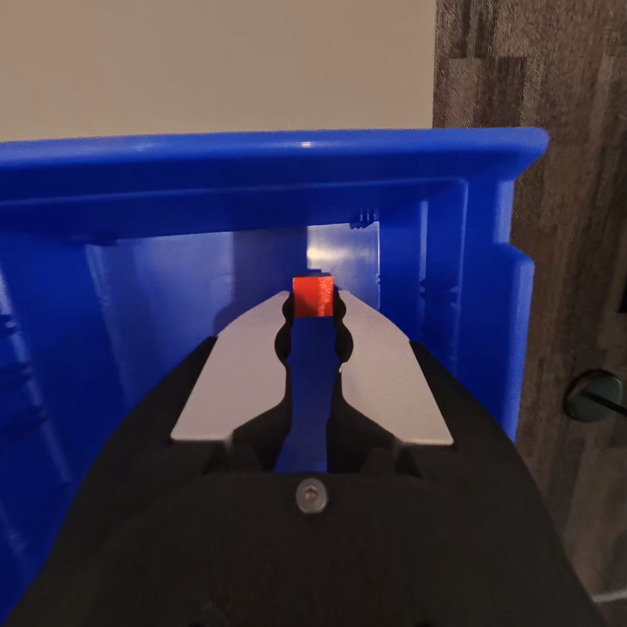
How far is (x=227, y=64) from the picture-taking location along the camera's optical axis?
148 millimetres

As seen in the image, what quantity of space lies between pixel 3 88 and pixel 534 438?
1675 millimetres

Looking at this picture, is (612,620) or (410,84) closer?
(410,84)

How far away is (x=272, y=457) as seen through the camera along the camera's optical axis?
0.188 meters

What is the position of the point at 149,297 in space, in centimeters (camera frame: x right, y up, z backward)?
(-10.7, 1.1, -17.1)

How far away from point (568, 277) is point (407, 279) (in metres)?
1.248

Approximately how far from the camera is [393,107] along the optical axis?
16.0 cm

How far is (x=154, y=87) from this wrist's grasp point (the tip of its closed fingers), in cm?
14.8

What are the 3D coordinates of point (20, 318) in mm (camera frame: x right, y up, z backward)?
(-136, -2, -122)

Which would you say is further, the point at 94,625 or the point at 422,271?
the point at 422,271

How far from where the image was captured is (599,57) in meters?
0.826

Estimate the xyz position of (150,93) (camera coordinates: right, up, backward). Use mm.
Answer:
(-92, 124, -149)

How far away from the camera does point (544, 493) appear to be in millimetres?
1246

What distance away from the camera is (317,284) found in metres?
0.130

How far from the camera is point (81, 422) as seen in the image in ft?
0.491

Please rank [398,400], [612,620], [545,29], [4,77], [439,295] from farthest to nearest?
1. [612,620]
2. [545,29]
3. [4,77]
4. [439,295]
5. [398,400]

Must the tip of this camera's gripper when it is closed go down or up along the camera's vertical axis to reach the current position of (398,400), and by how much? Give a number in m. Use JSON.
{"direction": "down", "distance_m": 0.033}

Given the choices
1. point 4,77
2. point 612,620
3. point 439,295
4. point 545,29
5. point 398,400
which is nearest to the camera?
point 398,400

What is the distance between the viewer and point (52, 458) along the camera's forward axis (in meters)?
0.134

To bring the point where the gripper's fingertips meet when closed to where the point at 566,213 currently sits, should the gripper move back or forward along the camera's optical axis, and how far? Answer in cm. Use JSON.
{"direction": "forward", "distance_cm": 79.1}

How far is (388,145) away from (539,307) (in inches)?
50.09

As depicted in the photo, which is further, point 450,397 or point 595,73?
point 595,73

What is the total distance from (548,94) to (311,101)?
116.6cm

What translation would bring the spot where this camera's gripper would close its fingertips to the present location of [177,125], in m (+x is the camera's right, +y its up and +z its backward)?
(-0.079, 0.100, -0.010)

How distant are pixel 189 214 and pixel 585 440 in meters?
1.780

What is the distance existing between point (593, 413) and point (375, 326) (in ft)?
5.248

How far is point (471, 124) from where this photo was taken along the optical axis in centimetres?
84.4
